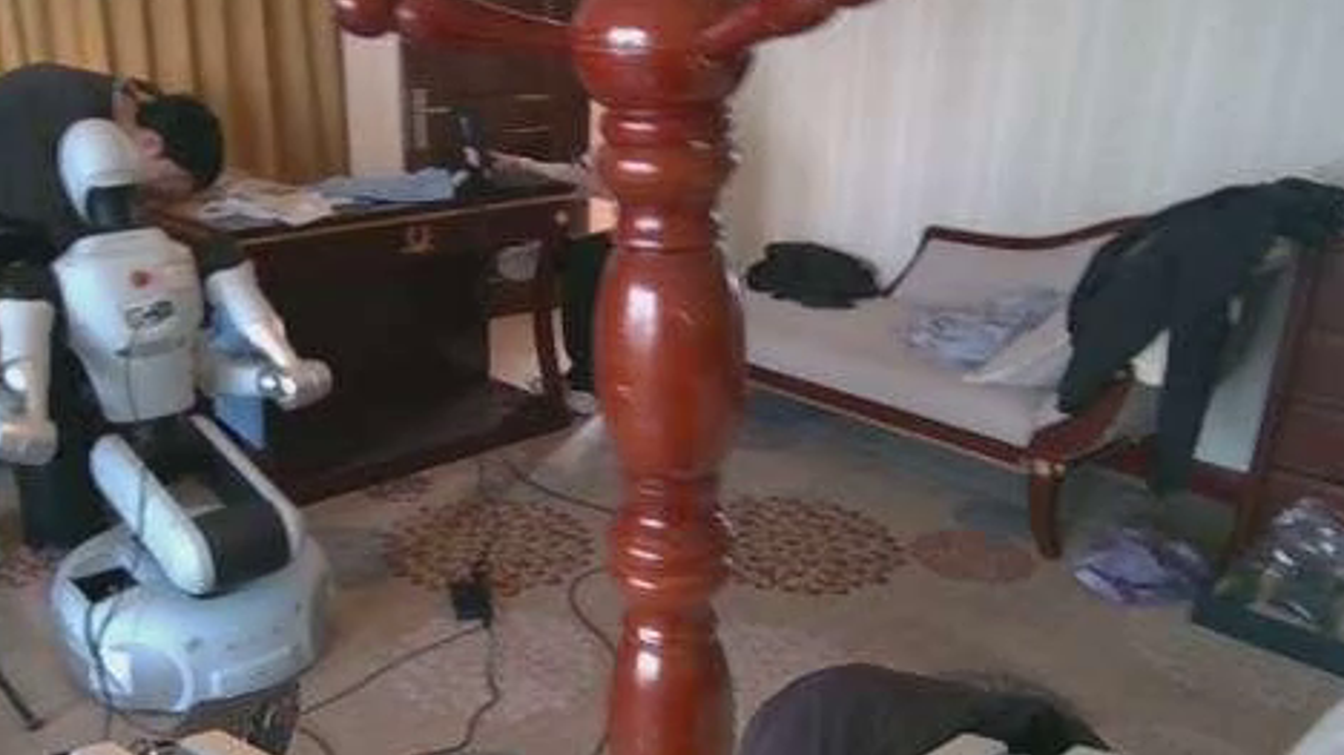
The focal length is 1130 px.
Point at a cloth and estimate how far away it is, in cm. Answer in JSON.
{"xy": [808, 274], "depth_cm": 387.6}
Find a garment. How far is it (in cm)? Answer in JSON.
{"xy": [1173, 274], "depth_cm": 243.1}
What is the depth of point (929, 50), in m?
3.590
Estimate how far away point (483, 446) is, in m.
3.509
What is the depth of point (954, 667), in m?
2.368
